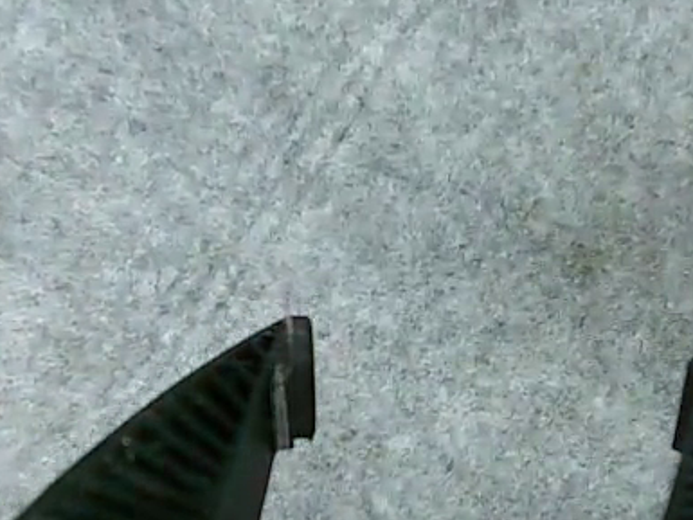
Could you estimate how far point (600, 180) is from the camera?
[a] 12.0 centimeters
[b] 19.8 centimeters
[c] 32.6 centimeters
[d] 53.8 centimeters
b
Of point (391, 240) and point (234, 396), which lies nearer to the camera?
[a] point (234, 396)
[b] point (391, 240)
a
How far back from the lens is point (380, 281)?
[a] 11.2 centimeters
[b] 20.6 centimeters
b
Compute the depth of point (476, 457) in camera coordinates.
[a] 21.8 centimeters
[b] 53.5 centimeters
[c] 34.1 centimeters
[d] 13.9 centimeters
a
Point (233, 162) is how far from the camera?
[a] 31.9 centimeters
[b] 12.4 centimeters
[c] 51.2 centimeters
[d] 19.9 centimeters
d
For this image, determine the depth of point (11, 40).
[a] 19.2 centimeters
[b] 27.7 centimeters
a
